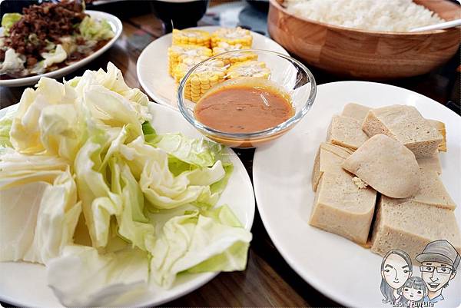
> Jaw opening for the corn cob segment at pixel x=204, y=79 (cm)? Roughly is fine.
5cm
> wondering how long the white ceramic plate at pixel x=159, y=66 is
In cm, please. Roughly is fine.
16cm
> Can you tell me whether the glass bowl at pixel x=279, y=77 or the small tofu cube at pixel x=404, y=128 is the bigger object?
the glass bowl
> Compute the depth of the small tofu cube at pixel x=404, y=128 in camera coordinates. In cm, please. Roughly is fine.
42cm
